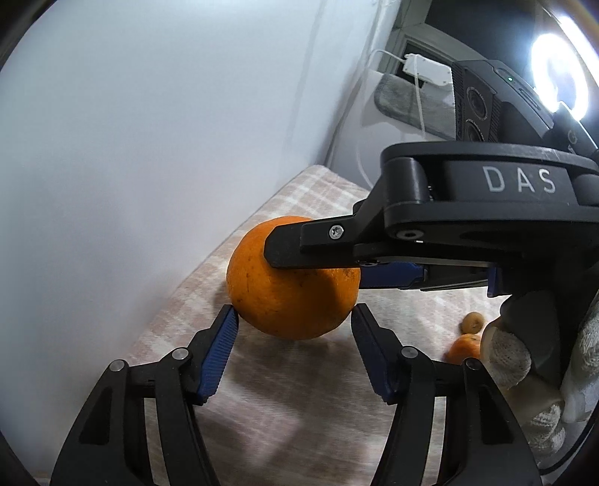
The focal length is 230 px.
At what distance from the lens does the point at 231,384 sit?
0.12 m

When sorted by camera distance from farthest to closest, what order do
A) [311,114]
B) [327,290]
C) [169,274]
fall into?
[311,114] → [169,274] → [327,290]

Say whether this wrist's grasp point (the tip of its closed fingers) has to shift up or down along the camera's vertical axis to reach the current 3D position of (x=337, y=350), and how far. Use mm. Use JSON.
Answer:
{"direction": "down", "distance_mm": 37}

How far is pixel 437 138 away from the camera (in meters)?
0.35

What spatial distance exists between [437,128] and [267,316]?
453mm

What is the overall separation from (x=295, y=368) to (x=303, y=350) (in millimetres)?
14

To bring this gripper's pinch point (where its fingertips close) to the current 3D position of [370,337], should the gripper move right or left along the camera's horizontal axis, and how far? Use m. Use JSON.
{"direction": "right", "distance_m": 0.032}

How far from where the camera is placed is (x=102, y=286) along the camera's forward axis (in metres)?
0.08

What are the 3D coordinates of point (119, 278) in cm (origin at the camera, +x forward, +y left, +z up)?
(8.9, 8.7, -1.5)

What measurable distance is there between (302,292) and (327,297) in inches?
0.48

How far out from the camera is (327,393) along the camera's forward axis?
0.13 meters

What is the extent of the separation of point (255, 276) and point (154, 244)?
0.197ft

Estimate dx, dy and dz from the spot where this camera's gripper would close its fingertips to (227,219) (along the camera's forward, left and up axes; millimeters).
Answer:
(49, 55, 59)

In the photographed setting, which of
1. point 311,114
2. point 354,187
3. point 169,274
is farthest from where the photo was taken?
point 354,187

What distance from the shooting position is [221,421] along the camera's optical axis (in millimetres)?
98

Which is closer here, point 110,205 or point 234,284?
point 110,205

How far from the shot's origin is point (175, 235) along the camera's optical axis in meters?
0.12

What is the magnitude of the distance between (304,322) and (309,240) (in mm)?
44

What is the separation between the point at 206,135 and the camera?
10.7 cm

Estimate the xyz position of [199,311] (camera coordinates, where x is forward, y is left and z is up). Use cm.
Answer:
(14.5, 6.6, -4.3)

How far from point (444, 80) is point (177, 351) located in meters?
0.52

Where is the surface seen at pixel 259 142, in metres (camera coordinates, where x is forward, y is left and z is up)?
(0.166, 0.028, 0.084)

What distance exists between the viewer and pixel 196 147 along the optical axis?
0.10 meters

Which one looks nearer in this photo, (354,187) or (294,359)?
(294,359)

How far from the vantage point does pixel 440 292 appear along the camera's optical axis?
0.22 meters

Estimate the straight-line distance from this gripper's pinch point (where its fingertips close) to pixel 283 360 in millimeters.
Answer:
39

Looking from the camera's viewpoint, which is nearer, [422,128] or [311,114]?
[311,114]
